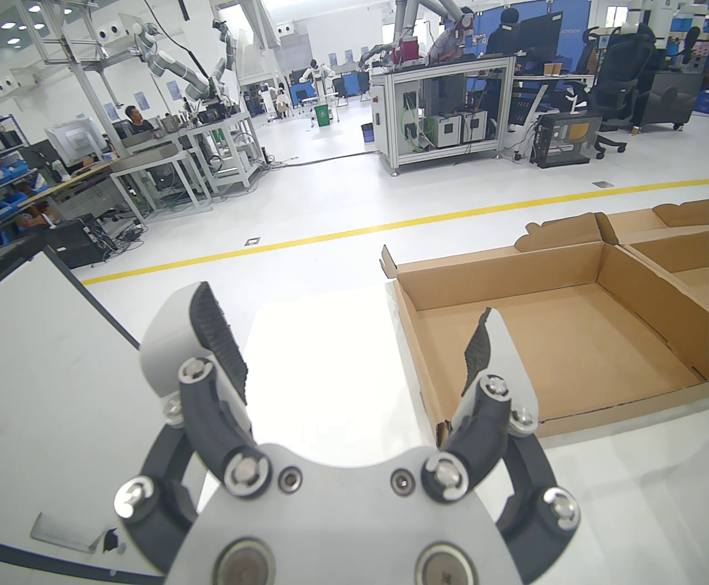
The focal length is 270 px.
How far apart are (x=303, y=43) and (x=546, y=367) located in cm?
737.4

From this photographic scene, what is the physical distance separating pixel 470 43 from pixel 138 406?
402.2cm

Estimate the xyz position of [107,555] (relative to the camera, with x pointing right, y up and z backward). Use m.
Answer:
(-0.300, -0.326, -0.287)

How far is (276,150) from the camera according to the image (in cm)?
461.2

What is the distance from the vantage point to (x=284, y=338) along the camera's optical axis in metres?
0.42

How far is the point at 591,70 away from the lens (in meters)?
2.25

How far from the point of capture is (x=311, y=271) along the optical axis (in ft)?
5.93

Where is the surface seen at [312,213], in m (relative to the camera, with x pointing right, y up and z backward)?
(-0.312, 0.799, -2.532)

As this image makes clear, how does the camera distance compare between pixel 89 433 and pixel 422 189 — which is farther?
pixel 422 189

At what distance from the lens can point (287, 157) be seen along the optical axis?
425.2 centimetres

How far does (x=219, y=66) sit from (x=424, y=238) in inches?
155.14

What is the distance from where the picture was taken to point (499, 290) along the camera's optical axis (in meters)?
0.40

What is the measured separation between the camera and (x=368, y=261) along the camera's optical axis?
1787 mm

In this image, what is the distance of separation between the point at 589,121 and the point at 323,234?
2765 millimetres

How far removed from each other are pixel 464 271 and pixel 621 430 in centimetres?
24.8

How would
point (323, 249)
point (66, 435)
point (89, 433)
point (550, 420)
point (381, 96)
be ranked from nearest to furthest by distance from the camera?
point (550, 420), point (66, 435), point (89, 433), point (323, 249), point (381, 96)

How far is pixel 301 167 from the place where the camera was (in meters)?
3.76

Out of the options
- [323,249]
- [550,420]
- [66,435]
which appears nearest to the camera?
[550,420]

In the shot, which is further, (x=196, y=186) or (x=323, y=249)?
(x=196, y=186)

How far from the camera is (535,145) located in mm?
2503

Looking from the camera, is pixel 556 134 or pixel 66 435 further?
pixel 556 134

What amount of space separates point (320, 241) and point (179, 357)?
2.05 m

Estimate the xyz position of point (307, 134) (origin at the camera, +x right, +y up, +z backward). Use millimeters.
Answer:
(-758, 3215, -5165)
